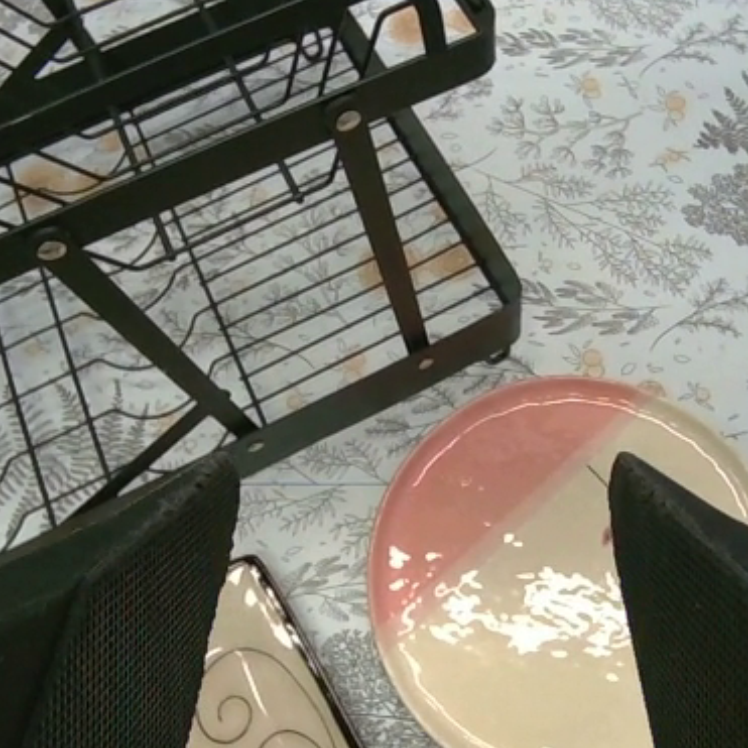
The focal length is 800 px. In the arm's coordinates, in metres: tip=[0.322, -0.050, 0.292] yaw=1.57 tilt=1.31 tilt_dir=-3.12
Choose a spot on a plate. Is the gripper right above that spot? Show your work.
Plate: pixel (501, 632)
Spot straight below the gripper: (483, 639)
Error right in the picture ≈ 0.009 m
Error up in the picture ≈ 0.004 m
Picture right, in the arm's axes = (cos(yaw), sin(yaw)) = (cos(1.57), sin(1.57)) = (0.001, 1.000)
Picture up, in the arm's axes = (-sin(yaw), cos(yaw)) = (-1.000, 0.001)
Move = error right · picture right + error up · picture up = 0.009 · (0.001, 1.000) + 0.004 · (-1.000, 0.001) = (-0.004, 0.009) m
Goal = tip + move = (0.322, -0.050) + (-0.004, 0.009) = (0.318, -0.041) m
Distance to move = √((-0.004)² + 0.009²) = 0.010 m
Lined up (within 0.02 m)? 0.010 < 0.02, so yes
